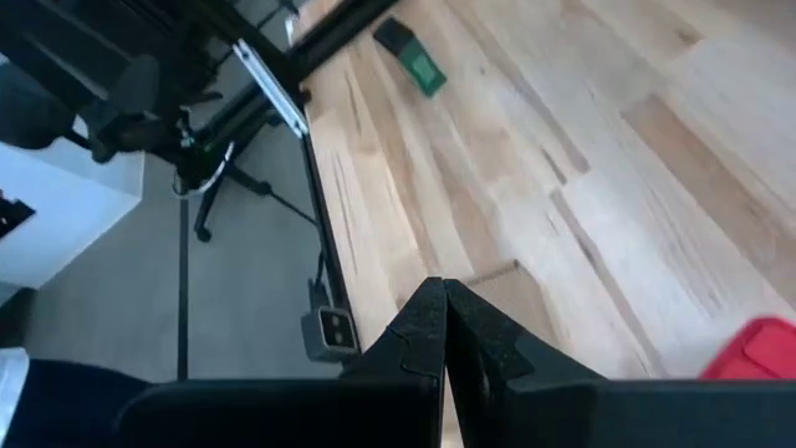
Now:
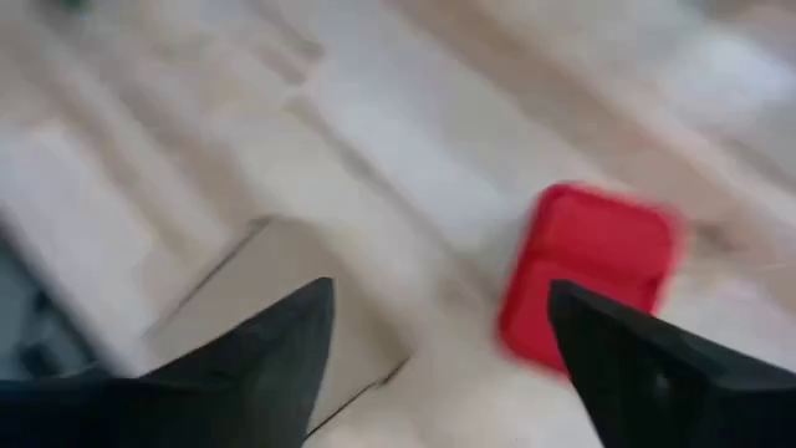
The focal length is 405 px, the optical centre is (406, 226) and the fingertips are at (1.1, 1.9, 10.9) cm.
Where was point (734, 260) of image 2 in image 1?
out of view
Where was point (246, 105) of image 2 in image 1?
[519, 184]
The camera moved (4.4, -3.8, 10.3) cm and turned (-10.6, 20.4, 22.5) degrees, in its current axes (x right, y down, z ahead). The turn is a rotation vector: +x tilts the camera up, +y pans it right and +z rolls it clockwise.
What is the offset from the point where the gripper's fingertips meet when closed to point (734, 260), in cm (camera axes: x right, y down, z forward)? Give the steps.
Match in image 1: out of view, so can't triangulate
Estimated depth ≈ 19.5 cm
Right of the camera ≈ 16.0 cm
Down from the camera ≈ 1.7 cm
Offset = (right, down, depth) - fingertips = (16.0, 1.7, 19.5) - (1.1, 1.9, 10.9) = (14.9, -0.2, 8.6) cm
Would the fingertips close on that exact spot? no
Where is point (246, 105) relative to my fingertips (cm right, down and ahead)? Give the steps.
Match in image 1: (519, 184)
Lens distortion: small
Corrected for the turn = (519, 184) rotated by (10.6, -20.4, -22.5) degrees = (337, 96)
Parallax in x = 337 - 246 = 91 px
Pixels from centre = 337 - 406 = -69 px
Depth = (focal length × move right - pixels from centre × move ahead) / parallax = (405 × 4.4 - (-69) × 10.3) / 91 = (1782 - (-710.7)) / 91 = 2492.7 / 91 = 27.4 cm
Right of the camera = (x - centre x) × depth / focal length = (246 - 406) × 27.4 / 405 = -10.8 cm
Down from the camera = (y - centre y) × depth / focal length = (105 - 226) × 27.4 / 405 = -8.2 cm
Offset = (right, down, depth) - fingertips = (-10.8, -8.2, 27.4) - (1.1, 1.9, 10.9) = (-11.9, -10.1, 16.5) cm
Would the fingertips close on that exact spot? no
